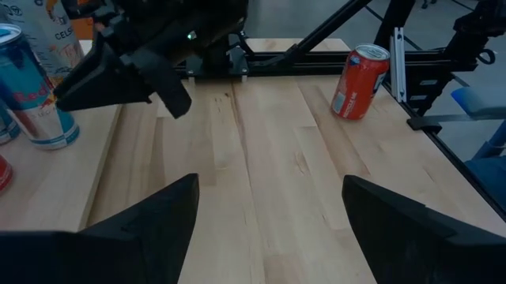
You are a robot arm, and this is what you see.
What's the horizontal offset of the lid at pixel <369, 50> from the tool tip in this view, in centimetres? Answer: Best guess: 17.0 cm to the right.
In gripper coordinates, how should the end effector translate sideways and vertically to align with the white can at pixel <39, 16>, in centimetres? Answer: It's 26.5 cm to the left and 9.6 cm up.
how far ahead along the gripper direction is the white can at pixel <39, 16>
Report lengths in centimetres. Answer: About 23.6 cm.
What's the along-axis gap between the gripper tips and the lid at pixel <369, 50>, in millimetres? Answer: 333 mm.
